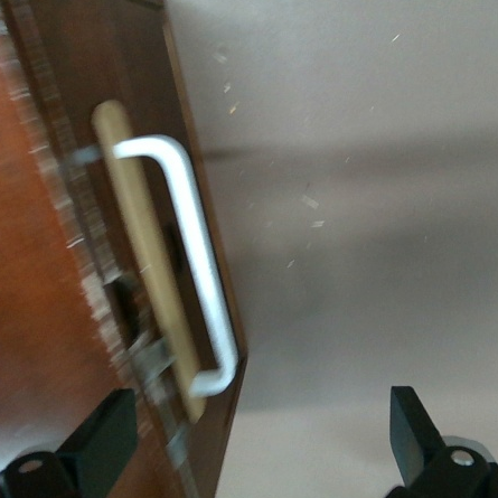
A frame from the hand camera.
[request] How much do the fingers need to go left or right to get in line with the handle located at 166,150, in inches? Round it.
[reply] left 2 in
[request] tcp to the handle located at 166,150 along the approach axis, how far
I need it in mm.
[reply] 67 mm
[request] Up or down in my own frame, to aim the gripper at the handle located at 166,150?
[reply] up
